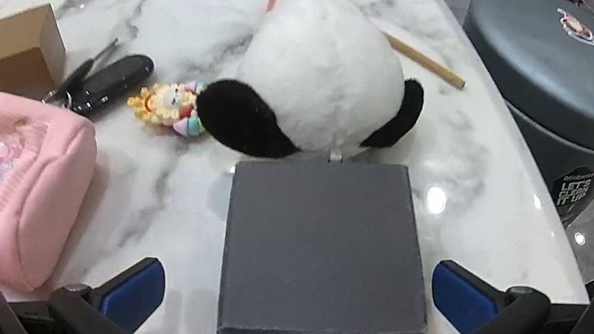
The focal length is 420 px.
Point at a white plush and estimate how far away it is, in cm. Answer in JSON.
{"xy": [327, 71], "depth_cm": 17.4}
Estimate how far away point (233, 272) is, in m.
0.140
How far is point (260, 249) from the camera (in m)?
0.146
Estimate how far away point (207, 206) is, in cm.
19.8
